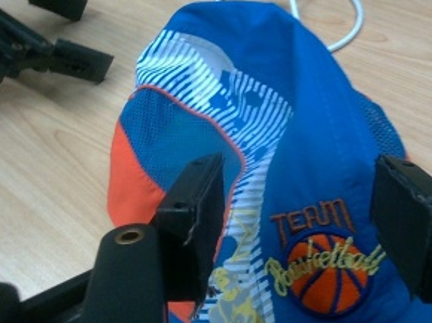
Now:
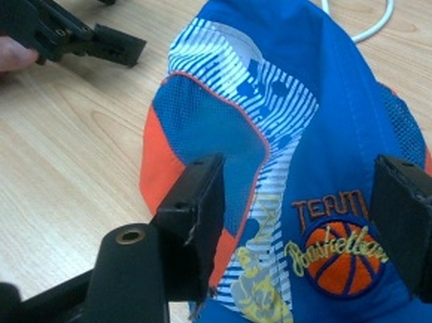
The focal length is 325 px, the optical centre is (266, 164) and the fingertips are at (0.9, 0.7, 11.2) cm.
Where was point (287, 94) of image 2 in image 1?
[261, 104]
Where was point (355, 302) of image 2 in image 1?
[343, 321]
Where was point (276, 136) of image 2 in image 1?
[252, 148]
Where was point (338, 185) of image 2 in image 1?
[319, 194]
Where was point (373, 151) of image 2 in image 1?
[353, 156]
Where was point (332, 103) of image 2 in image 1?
[309, 110]
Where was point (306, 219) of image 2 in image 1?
[286, 233]
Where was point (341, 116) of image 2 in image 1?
[319, 123]
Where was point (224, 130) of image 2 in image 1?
[196, 144]
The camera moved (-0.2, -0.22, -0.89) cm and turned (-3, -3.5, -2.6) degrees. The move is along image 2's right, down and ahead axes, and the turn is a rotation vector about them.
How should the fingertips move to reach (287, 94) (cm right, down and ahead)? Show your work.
Same point in image 1: (261, 104)
Lens distortion: small
Without the rotation = (261, 104) rotated by (3, 3.5, 2.6) degrees = (284, 86)
Shift in y = 86 − 94 = -8 px, too small to triangulate
Depth ≈ 18.8 cm
Right of the camera = (x − centre x) × depth ÷ focal length = (287 − 266) × 18.8 ÷ 325 = 1.2 cm
Down from the camera = (y − centre y) × depth ÷ focal length = (94 − 164) × 18.8 ÷ 325 = -4.0 cm
From the fingertips = (right, down, depth) − fingertips = (1.2, -4.0, 18.8) − (0.9, 0.7, 11.2) = (0.3, -4.7, 7.6) cm
Between the fingers? no
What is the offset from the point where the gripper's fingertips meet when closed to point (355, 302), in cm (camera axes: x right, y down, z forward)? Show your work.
Same point in image 1: (343, 321)
Lens distortion: small
Without the rotation = (343, 321) rotated by (3, 3.5, 2.6) degrees = (355, 306)
Shift in y = 306 − 302 = 4 px, too small to triangulate
Depth ≈ 13.1 cm
Right of the camera = (x − centre x) × depth ÷ focal length = (355 − 266) × 13.1 ÷ 325 = 3.6 cm
Down from the camera = (y − centre y) × depth ÷ focal length = (302 − 164) × 13.1 ÷ 325 = 5.6 cm
From the fingertips = (right, down, depth) − fingertips = (3.6, 5.6, 13.1) − (0.9, 0.7, 11.2) = (2.7, 4.9, 1.9) cm
Between the fingers? no
